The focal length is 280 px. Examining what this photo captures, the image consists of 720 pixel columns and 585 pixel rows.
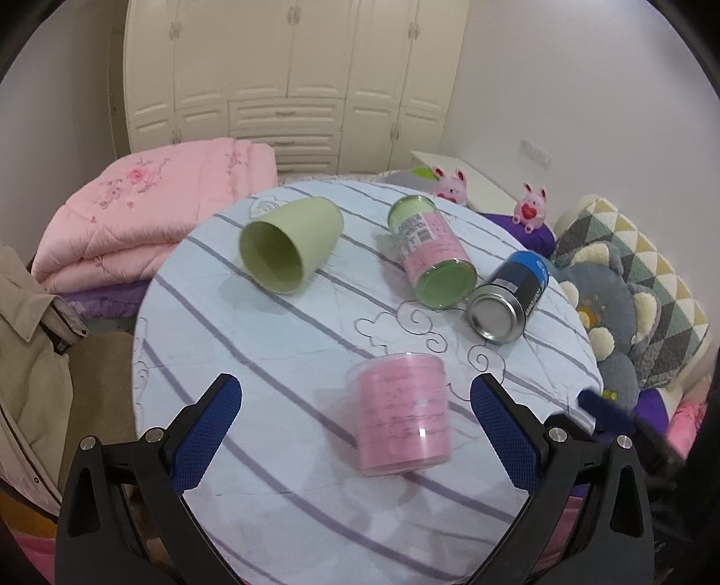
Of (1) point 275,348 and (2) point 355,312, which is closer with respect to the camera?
(1) point 275,348

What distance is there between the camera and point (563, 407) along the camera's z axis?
0.200 m

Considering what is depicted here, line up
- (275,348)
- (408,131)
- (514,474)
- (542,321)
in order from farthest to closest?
(408,131), (542,321), (275,348), (514,474)

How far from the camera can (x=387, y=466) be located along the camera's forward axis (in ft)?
0.436

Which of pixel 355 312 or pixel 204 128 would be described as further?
pixel 204 128

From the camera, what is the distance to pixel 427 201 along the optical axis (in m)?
0.316

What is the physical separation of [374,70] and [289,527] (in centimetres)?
209.8

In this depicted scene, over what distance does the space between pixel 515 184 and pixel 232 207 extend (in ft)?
4.769

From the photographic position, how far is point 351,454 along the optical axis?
0.166 m

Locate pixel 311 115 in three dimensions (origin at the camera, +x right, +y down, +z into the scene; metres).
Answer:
(-0.292, -1.222, 1.570)

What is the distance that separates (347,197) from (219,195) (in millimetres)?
573

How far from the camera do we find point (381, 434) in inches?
5.51

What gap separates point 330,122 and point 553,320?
6.145ft

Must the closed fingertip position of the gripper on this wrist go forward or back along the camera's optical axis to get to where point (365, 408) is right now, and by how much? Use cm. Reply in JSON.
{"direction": "forward", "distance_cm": 2.3}

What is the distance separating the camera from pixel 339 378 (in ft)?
0.686

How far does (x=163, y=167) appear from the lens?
854mm

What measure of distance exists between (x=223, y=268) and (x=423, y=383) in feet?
0.776

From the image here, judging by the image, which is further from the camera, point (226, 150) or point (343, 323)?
point (226, 150)

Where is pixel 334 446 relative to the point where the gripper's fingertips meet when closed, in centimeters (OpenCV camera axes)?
(-1.4, 6.7, 3.9)

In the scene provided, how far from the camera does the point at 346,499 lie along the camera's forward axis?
143mm

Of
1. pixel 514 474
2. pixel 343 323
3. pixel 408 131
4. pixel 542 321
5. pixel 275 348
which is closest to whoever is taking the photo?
pixel 514 474

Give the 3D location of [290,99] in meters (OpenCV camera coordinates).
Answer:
(-0.416, -1.293, 1.450)

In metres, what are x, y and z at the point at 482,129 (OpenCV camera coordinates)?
(0.817, -1.069, 1.403)

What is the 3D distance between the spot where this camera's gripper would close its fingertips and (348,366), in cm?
9.0

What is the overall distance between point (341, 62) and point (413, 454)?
200.4cm

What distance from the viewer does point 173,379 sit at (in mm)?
180

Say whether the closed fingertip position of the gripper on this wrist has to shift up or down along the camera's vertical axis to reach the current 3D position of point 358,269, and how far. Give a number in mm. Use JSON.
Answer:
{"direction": "up", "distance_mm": 64}
